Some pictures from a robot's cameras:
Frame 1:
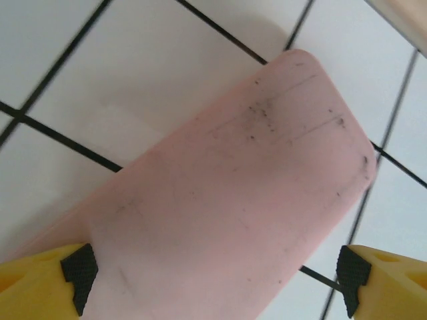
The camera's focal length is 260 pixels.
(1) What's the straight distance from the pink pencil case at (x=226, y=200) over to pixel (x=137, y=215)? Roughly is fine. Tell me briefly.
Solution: approx 4 cm
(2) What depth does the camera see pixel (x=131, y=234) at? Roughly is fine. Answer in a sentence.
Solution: That's 11 cm.
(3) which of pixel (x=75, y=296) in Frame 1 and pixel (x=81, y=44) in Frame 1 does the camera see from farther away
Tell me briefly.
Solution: Pixel (x=81, y=44) in Frame 1, I'd say.
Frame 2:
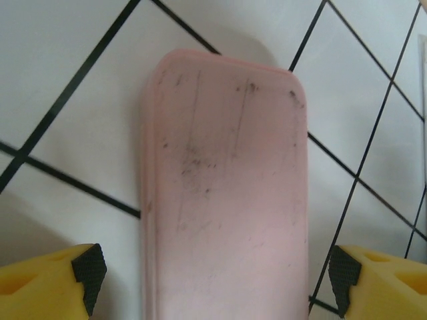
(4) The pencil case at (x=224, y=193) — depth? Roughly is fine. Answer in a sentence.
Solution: The pencil case at (x=224, y=193) sits about 12 cm away.
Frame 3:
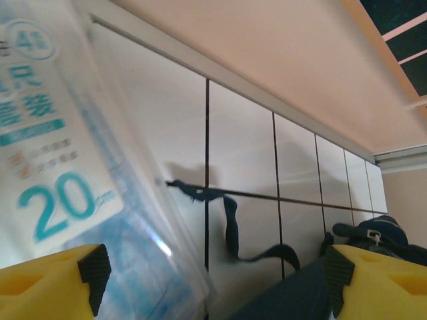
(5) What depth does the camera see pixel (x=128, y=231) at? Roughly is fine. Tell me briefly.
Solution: Depth: 15 cm.
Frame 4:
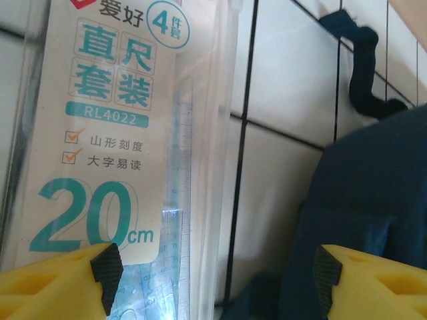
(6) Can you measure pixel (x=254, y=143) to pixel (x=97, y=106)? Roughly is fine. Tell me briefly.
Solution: roughly 9 cm
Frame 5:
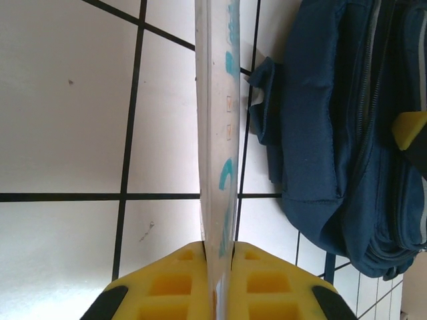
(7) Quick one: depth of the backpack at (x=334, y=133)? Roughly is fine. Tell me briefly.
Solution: Close to 20 cm.
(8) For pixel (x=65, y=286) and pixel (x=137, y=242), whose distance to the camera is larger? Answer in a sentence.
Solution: I think pixel (x=137, y=242).
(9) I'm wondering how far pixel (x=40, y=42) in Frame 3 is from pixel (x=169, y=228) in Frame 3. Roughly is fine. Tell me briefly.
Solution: roughly 13 cm
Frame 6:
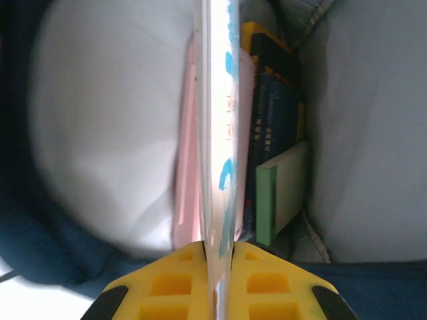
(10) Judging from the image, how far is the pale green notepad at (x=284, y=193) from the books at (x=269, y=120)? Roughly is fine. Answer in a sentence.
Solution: My estimate is 9 cm.
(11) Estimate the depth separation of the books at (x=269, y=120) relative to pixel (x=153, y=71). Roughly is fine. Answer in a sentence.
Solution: The books at (x=269, y=120) are farther by 9 cm.
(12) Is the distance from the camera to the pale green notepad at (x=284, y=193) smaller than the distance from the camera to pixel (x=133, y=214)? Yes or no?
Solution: no
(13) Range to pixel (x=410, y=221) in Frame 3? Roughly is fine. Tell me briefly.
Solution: Roughly 56 cm from the viewpoint.
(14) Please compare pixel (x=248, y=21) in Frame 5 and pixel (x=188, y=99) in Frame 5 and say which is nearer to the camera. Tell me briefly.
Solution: Looks like pixel (x=188, y=99) in Frame 5.
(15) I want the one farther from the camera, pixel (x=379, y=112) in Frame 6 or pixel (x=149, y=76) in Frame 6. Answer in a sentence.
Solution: Pixel (x=379, y=112) in Frame 6 lies farther out.
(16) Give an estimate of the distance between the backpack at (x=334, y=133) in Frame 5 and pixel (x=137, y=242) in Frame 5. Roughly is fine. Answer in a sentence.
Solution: I get 16 cm.
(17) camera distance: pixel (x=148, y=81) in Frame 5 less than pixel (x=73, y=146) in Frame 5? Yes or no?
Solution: no
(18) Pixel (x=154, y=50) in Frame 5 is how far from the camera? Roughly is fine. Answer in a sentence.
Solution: It's about 16 cm away.
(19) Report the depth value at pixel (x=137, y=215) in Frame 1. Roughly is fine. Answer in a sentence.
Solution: It's roughly 11 cm from the lens.
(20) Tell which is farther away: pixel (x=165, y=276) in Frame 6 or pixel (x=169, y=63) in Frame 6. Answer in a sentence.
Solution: Pixel (x=169, y=63) in Frame 6 is the more distant one.
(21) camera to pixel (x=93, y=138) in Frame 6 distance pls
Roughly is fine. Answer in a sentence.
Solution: The depth is 19 cm.
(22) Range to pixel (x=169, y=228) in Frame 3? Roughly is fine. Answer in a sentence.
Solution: The depth is 17 cm.
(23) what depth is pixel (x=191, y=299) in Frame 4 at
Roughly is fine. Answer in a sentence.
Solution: I'd estimate 12 cm.
